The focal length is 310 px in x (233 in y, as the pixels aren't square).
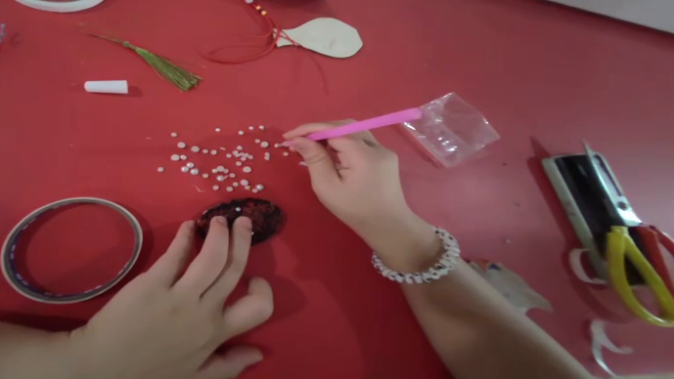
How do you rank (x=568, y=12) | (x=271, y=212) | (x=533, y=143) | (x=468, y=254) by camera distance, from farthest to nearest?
(x=568, y=12)
(x=533, y=143)
(x=468, y=254)
(x=271, y=212)

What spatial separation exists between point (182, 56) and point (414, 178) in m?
0.27

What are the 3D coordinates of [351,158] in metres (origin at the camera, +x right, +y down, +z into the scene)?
(0.009, -0.028, 0.226)

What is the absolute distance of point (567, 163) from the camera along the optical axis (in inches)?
18.63

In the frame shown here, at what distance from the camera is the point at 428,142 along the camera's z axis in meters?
0.36

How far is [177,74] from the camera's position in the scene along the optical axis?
218mm

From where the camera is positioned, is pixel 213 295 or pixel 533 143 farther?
pixel 533 143

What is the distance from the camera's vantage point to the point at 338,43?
317mm

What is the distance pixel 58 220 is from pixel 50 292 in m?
0.06

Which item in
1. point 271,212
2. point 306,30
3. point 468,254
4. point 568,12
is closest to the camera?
point 271,212

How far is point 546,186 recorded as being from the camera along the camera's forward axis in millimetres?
443

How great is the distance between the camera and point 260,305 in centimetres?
20.0

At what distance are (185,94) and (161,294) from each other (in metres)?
0.19

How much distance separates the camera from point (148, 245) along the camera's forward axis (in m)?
0.20

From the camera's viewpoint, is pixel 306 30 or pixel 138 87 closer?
pixel 138 87

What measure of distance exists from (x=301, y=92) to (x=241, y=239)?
0.613ft

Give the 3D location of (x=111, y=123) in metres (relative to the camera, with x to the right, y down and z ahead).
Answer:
(-0.167, -0.064, 0.191)

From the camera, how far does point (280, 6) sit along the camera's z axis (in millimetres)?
287

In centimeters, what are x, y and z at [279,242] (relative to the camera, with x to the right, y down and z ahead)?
(-4.5, 5.6, 26.0)

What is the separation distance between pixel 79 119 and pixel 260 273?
0.690ft

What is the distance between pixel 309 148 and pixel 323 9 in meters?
0.24

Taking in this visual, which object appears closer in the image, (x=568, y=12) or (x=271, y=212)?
(x=271, y=212)

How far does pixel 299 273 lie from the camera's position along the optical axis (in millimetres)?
266
